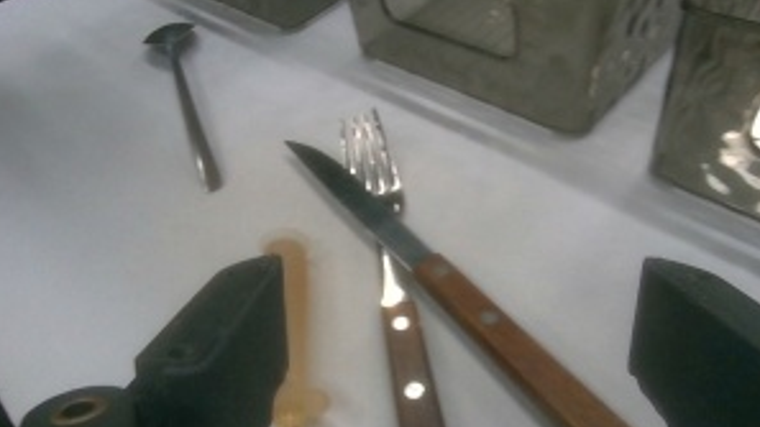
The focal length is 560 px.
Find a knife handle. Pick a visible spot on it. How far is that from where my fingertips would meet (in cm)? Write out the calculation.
Where the fingertips would meet: pixel (453, 286), depth ≈ 11.2 cm
Knife handle: pixel (592, 425), depth ≈ 16.7 cm
Forward = object depth − fingertip depth = 16.7 − 11.2 = 5.5 cm
Right of the fingertips ≈ 4.6 cm
Down from the fingertips ≈ 4.5 cm
Distance = √(forward² + right² + down²) = √(5.5² + 4.6² + 4.5²) = 8.5 cm
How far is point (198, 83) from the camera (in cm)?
33.9
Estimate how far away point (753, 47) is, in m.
0.173
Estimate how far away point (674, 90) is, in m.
0.205
